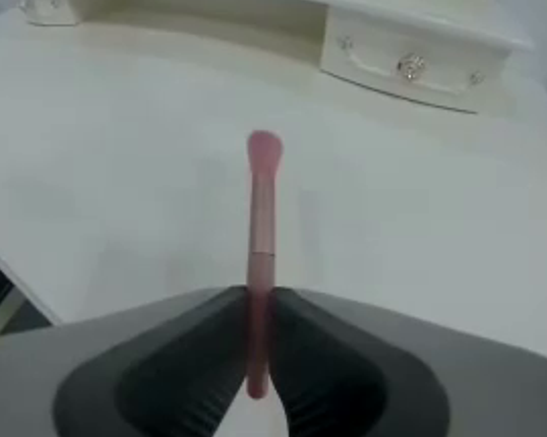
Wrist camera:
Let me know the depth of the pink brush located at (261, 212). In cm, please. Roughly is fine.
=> ~14 centimetres
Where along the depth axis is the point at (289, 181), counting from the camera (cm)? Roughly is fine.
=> ~21 centimetres
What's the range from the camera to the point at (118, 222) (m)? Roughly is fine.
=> ~0.18 metres
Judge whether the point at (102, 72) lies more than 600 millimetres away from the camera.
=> No
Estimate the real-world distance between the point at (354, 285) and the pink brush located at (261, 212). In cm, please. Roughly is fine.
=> ~7 centimetres
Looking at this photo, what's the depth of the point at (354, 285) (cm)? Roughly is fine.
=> ~17 centimetres
